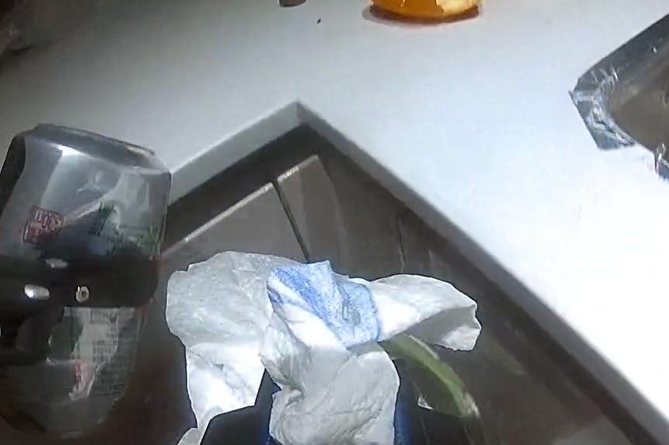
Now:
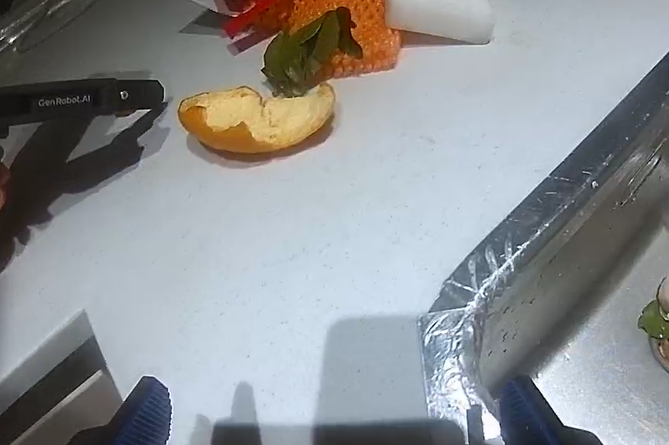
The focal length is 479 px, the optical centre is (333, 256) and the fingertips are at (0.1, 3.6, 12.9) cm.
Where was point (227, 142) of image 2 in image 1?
[413, 6]
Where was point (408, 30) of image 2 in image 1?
out of view
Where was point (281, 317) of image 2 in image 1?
[471, 90]
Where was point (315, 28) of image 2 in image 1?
out of view
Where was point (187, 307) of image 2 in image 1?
[397, 88]
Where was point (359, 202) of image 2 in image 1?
[510, 44]
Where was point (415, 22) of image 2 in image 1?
out of view
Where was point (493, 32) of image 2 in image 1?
out of view
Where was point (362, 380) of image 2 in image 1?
[541, 114]
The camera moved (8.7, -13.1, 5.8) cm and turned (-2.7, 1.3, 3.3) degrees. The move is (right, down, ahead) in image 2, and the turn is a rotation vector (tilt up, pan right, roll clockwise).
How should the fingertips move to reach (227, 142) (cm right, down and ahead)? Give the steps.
In image 1: (413, 6)
Lens distortion: too large to triangulate
Estimated depth ≈ 22.5 cm
Right of the camera ≈ -5.2 cm
Down from the camera ≈ -5.6 cm
Offset = (right, down, depth) - fingertips = (-5.2, -5.6, 22.5) - (0.1, 3.6, 12.9) = (-5.3, -9.2, 9.6) cm
Between the fingers? no
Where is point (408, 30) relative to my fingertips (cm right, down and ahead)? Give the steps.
In image 1: out of view, so can't triangulate
Estimated depth ≈ 24.8 cm
Right of the camera ≈ 4.3 cm
Down from the camera ≈ -12.9 cm
Offset = (right, down, depth) - fingertips = (4.3, -12.9, 24.8) - (0.1, 3.6, 12.9) = (4.2, -16.5, 11.9) cm
Between the fingers? no
